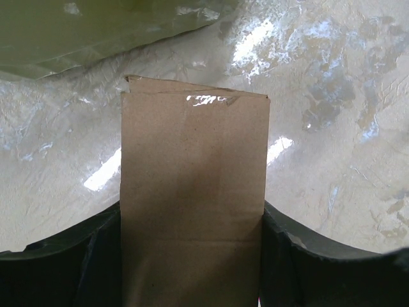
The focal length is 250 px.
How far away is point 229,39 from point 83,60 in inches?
4.57

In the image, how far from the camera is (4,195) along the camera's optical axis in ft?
0.666

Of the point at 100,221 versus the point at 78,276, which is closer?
the point at 78,276

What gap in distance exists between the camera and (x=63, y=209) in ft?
0.683

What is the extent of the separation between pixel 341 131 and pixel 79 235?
0.222m

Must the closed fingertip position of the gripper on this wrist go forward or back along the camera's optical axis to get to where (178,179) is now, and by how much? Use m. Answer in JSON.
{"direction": "back", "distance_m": 0.046}

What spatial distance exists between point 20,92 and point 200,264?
0.651ft

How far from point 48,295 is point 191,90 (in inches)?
3.10

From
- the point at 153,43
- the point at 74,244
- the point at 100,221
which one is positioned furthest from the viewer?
the point at 153,43

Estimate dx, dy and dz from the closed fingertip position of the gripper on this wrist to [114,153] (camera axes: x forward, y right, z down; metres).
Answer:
(0.060, -0.071, -0.026)

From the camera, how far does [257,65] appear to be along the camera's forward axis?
8.37 inches

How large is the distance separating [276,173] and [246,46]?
11.3 centimetres

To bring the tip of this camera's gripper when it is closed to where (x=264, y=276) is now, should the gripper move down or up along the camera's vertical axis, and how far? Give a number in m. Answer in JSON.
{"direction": "down", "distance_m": 0.027}

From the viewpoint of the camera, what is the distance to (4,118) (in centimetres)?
19.8

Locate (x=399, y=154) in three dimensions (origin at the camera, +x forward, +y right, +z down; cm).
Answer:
(23.2, 18.0, -0.1)

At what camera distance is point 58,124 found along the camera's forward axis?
202 mm

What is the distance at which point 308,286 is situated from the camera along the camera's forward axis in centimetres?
6.2

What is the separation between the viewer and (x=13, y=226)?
0.206m

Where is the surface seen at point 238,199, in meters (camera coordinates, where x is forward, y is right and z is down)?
(0.105, 0.012, 0.018)

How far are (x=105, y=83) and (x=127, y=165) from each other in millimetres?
130

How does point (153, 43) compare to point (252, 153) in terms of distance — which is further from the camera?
point (153, 43)

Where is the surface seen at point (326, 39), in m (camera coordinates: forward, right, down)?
(0.216, 0.104, -0.102)

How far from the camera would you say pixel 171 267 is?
10.7 centimetres

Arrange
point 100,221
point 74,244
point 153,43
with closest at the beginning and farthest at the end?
point 74,244 < point 100,221 < point 153,43

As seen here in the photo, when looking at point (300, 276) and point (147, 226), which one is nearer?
point (300, 276)

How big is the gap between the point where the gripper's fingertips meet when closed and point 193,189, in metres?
0.046

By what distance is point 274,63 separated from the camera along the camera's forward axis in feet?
0.701
